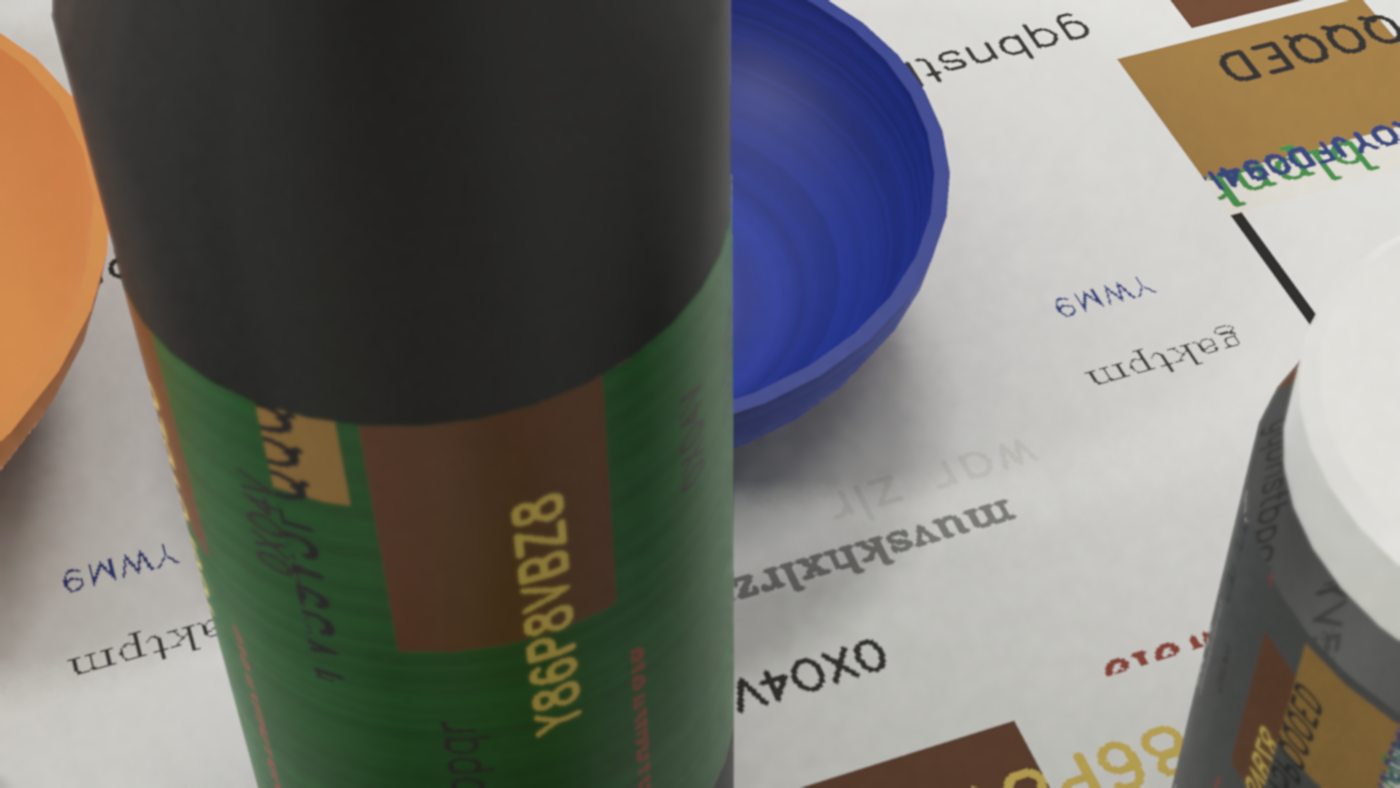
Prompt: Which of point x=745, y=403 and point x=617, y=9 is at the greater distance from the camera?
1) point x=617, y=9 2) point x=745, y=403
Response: 2) point x=745, y=403

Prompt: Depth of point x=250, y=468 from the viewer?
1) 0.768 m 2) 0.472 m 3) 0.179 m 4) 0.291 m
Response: 4) 0.291 m

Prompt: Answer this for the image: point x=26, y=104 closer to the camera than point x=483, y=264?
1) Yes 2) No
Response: 2) No

